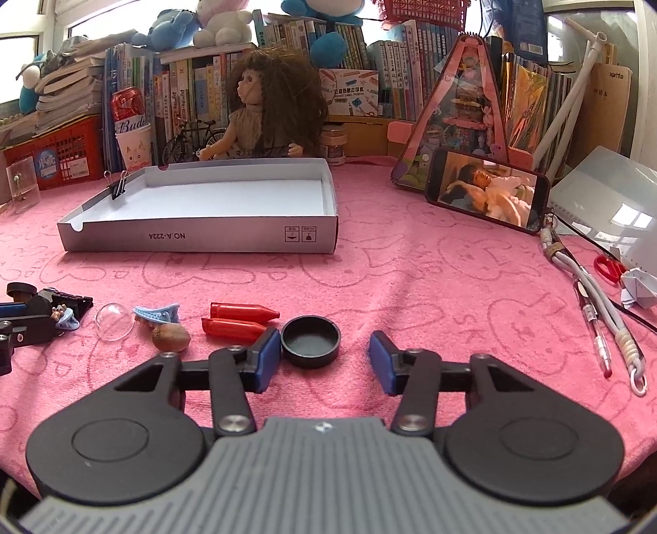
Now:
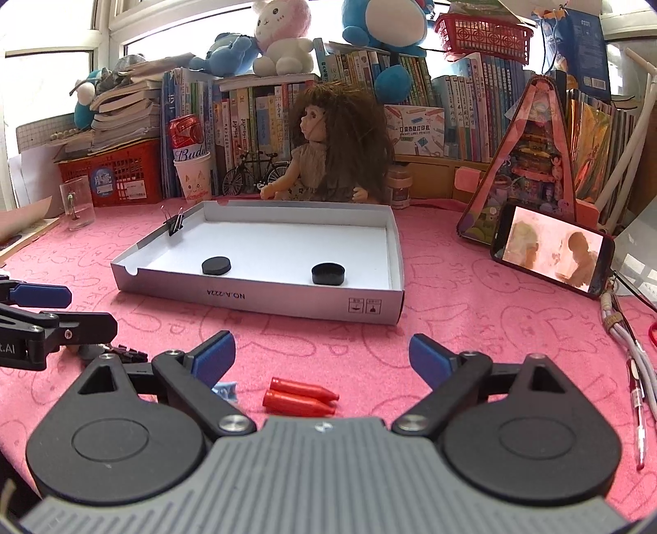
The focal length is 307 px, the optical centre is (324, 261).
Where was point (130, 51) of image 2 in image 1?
[75, 33]
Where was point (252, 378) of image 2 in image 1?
[194, 306]
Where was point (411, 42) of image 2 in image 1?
[348, 12]
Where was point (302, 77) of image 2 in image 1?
[240, 46]
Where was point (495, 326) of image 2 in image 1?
[433, 252]
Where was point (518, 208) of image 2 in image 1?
[450, 153]
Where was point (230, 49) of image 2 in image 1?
[172, 24]
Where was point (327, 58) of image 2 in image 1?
[265, 28]
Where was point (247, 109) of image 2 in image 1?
[186, 80]
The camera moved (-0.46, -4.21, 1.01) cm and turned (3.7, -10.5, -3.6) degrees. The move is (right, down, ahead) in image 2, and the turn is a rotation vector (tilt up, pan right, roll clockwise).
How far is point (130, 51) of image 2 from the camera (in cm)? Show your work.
Match in image 1: (75, 33)
Lens distortion: too large to triangulate
Depth ≈ 68.7 cm
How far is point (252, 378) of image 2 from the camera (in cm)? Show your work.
Match in image 1: (194, 306)
Lens distortion: too large to triangulate
Depth ≈ 20.4 cm
